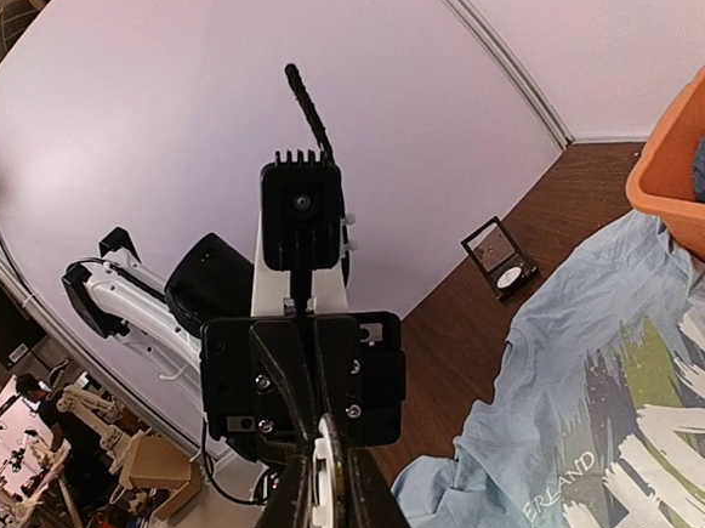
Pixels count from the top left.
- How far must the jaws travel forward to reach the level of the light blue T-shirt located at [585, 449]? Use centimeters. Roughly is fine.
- Counting only the direction the gripper points, the light blue T-shirt is ahead of the jaw tips by 12 cm.
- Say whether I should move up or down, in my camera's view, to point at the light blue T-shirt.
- To point straight at the light blue T-shirt, the robot's hand shifts in its camera picture down.
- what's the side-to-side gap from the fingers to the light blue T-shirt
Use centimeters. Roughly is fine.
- The lateral move that lines the hand up with the light blue T-shirt is 22 cm right.
